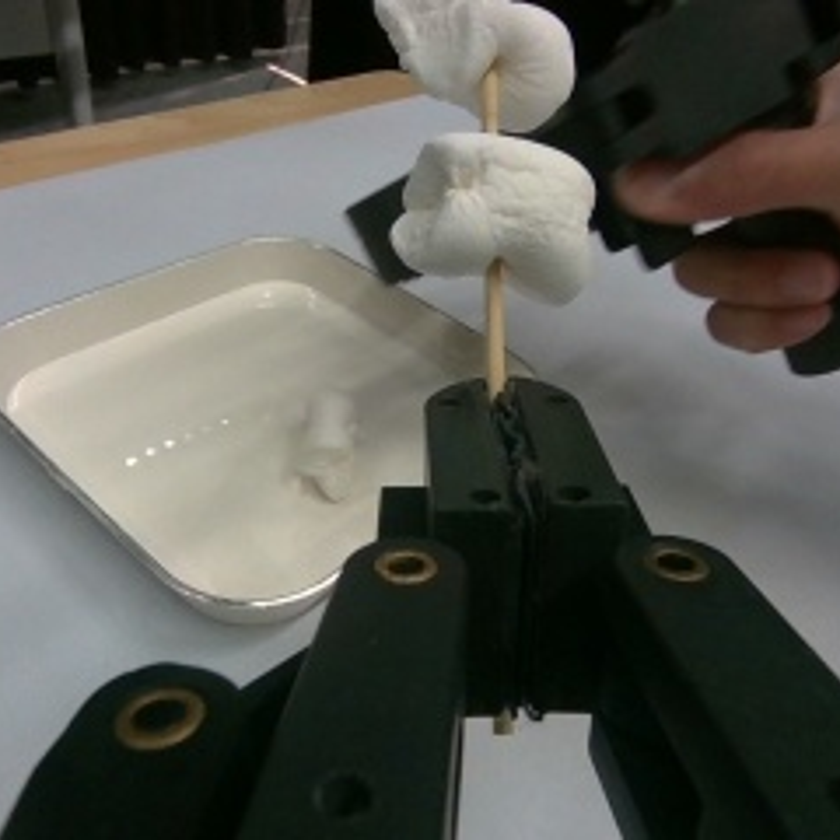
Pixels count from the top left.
- will need to grip the white marshmallow @ (498, 194), how wide is it
Use mm. Tell me briefly.
- Around 20 millimetres across.
- distance from the thin wooden skewer @ (491, 78) to the white marshmallow @ (498, 194)? Use mm. Tell me briefly.
- They're about 35 millimetres apart.
- Nearer to camera: the white tray, or the thin wooden skewer @ (491, 78)? Tell me briefly.
- The thin wooden skewer, by the look of it.
